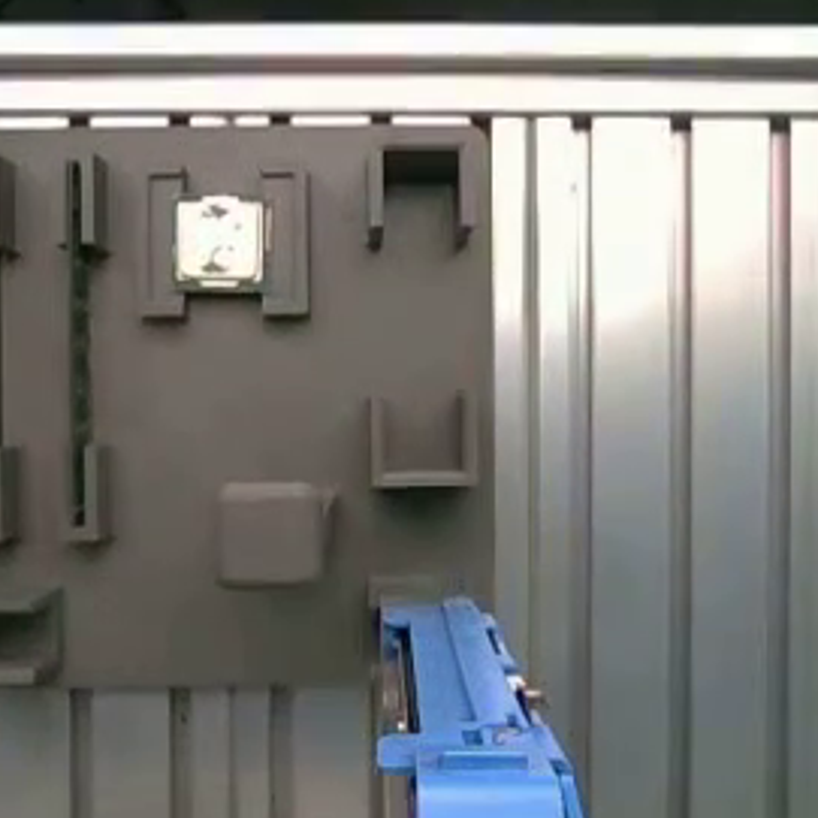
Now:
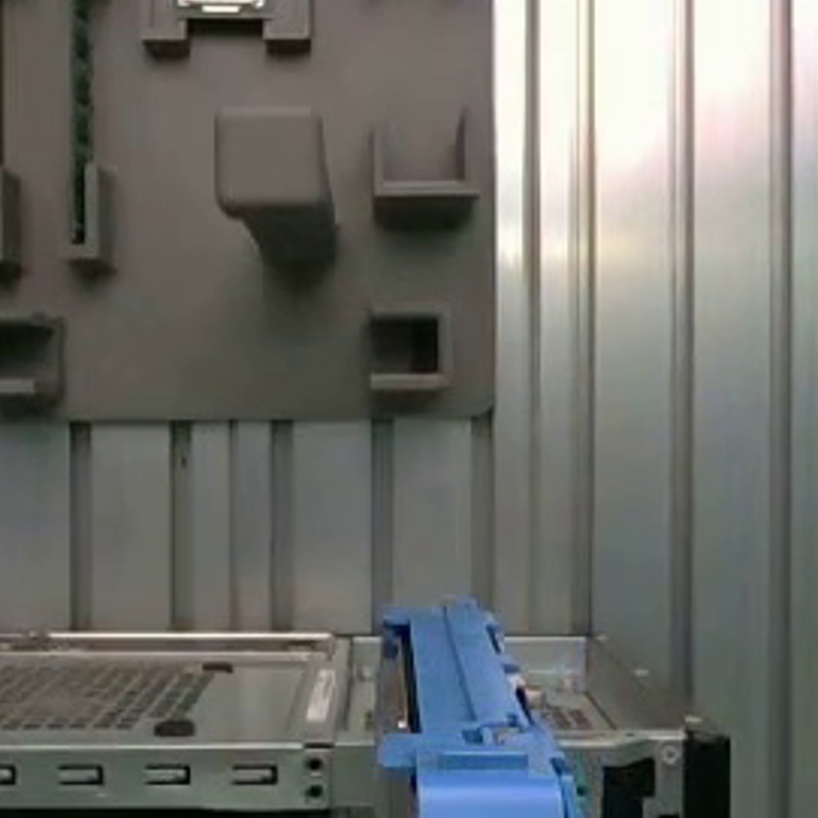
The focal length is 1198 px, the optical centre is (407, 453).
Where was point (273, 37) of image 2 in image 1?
[270, 312]
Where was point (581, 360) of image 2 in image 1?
[578, 621]
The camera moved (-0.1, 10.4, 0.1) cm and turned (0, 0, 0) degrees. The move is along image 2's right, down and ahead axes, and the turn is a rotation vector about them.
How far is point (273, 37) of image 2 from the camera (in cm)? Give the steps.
Match in image 1: (270, 312)
Lens distortion: small
With the camera's turn undone = (270, 312) rotated by (0, 0, 0) degrees = (270, 312)
Shift in y = 312 - 37 = 275 px
Pixels from centre = 312 - 453 = -141 px
Depth = (focal length * move down - pixels from centre * move ahead) / shift = (1198 * 10.4 - (-141) * 0.1) / 275 = (12459.2 - (-14.1)) / 275 = 12473.3 / 275 = 45.4 cm
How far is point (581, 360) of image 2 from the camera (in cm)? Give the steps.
Match in image 1: (578, 621)
Lens distortion: small
With the camera's turn undone = (578, 621) rotated by (0, 0, 0) degrees = (578, 621)
Shift in y = 621 - 360 = 261 px
Pixels from centre = 621 - 453 = 168 px
Depth = (focal length * move down - pixels from centre * move ahead) / shift = (1198 * 10.4 - 168 * 0.1) / 261 = (12459.2 - 16.8) / 261 = 12442.4 / 261 = 47.7 cm
